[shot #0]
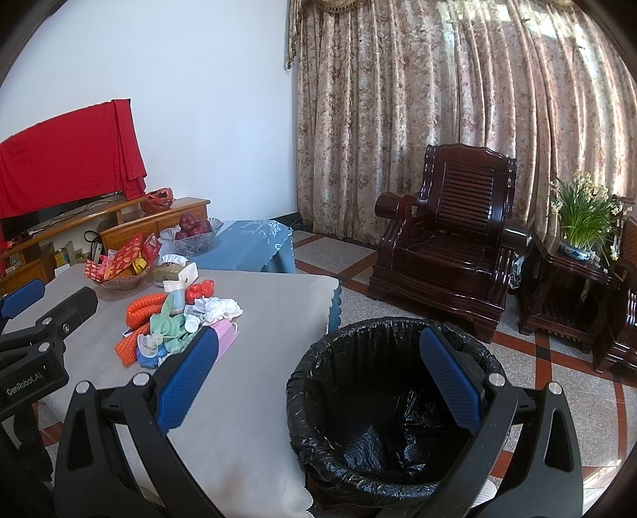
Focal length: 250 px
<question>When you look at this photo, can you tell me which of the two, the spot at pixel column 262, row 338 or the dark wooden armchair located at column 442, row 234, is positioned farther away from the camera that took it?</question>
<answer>The dark wooden armchair located at column 442, row 234</answer>
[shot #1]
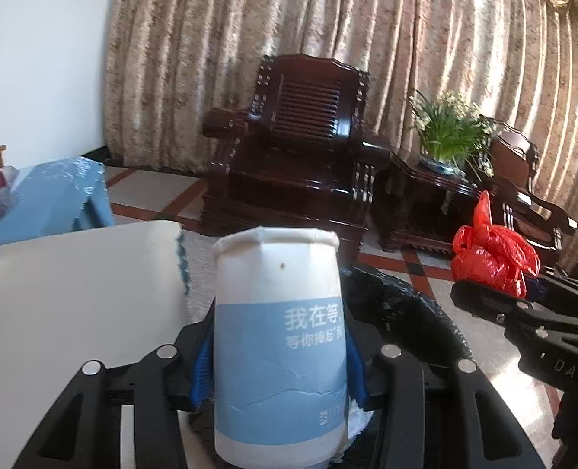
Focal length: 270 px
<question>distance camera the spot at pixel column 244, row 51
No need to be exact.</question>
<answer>151 centimetres</answer>
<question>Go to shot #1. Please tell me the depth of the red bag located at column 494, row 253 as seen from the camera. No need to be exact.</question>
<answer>13 centimetres</answer>
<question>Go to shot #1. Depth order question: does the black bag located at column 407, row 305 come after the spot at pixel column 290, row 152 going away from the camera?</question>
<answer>No</answer>
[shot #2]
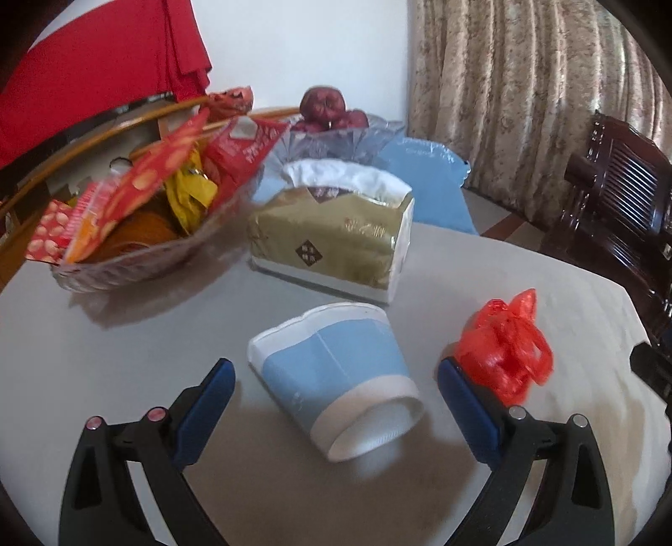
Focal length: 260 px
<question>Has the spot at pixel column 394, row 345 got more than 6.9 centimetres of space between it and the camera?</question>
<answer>Yes</answer>
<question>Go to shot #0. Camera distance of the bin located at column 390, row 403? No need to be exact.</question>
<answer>45 centimetres</answer>
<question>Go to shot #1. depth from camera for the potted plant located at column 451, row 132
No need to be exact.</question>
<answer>113 centimetres</answer>
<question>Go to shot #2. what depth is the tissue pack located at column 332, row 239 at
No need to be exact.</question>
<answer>17 centimetres</answer>
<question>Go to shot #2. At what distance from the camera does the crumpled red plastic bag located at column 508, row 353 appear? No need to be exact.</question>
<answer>11 centimetres</answer>
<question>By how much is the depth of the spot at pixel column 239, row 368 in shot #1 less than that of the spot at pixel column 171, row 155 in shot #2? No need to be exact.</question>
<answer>7 centimetres</answer>
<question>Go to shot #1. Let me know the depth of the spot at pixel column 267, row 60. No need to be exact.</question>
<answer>141 centimetres</answer>
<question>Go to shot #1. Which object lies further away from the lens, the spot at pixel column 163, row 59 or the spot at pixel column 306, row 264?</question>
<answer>The spot at pixel column 163, row 59</answer>
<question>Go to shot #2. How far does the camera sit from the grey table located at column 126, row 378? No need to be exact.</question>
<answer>13 centimetres</answer>
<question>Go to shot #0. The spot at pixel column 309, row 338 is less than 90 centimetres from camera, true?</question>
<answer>Yes</answer>
